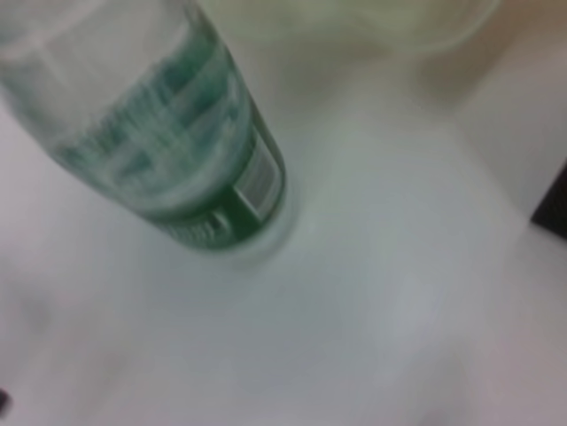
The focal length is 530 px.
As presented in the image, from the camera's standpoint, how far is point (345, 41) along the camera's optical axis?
10.37 inches

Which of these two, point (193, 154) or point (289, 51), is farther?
point (289, 51)

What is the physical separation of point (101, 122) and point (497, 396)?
6.91 inches

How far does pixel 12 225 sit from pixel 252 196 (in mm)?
152

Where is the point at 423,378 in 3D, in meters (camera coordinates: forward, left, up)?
(0.217, -0.054, -0.066)

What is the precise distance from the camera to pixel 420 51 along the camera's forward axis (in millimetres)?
254

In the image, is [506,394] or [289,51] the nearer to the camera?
[506,394]

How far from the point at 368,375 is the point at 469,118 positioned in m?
0.121

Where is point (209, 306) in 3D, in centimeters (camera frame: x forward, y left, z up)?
(24.3, 3.6, -4.2)

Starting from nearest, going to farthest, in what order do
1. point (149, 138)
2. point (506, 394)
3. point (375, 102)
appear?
point (149, 138) → point (506, 394) → point (375, 102)

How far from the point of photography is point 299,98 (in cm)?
26.1

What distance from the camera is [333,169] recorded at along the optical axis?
248 millimetres

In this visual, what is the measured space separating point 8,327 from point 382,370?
0.177 meters

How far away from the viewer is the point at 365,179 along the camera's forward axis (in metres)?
0.244

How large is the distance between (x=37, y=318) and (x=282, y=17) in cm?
18.9

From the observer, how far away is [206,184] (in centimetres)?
16.6

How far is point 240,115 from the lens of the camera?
0.166 m

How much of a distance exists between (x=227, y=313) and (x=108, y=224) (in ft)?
0.249

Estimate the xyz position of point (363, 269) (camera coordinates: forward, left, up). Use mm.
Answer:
(233, -32, -24)

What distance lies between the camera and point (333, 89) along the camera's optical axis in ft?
0.847

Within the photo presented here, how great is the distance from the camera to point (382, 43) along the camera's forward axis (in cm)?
25.8

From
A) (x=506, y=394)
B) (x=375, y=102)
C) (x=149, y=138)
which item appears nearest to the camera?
(x=149, y=138)

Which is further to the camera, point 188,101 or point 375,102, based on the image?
point 375,102
